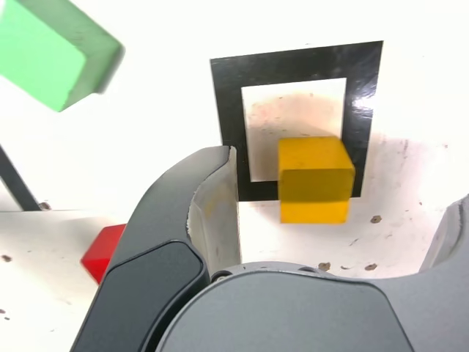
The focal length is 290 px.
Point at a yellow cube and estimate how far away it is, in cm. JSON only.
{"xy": [316, 170], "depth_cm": 15.1}
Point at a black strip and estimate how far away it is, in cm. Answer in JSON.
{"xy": [23, 199], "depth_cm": 24.6}
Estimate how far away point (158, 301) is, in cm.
6.2
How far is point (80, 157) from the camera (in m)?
0.216
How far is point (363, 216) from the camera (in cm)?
22.1
